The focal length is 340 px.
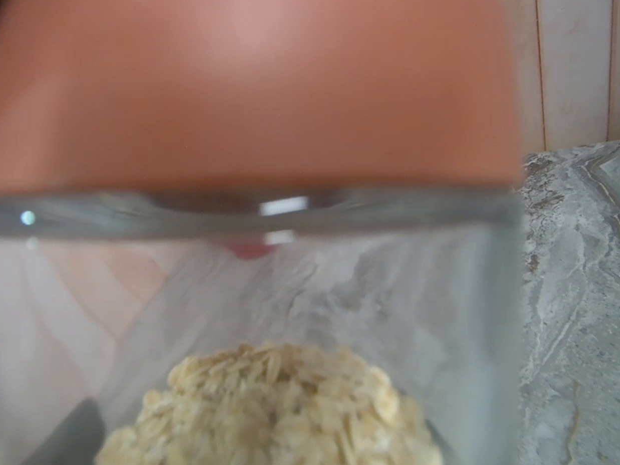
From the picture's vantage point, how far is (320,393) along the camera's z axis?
57mm

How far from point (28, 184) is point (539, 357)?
0.37 meters

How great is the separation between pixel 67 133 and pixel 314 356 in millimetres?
63

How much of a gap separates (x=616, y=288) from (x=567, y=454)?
5.71 inches

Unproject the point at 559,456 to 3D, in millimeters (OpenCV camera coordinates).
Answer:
(166, 142, 272)

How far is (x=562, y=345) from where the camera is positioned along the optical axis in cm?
32.0

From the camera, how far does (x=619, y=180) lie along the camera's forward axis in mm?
416

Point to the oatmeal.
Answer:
(267, 426)

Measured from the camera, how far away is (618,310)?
32.6cm

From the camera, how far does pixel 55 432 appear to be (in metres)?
0.08

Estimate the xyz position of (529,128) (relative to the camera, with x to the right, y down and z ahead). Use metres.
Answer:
(0.300, -0.140, 0.528)

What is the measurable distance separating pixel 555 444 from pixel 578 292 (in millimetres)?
130

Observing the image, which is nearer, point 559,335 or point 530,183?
point 559,335

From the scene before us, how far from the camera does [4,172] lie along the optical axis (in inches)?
2.55

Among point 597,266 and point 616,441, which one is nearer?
point 616,441

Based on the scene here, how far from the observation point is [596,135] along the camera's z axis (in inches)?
20.28

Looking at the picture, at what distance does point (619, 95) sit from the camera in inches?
19.25
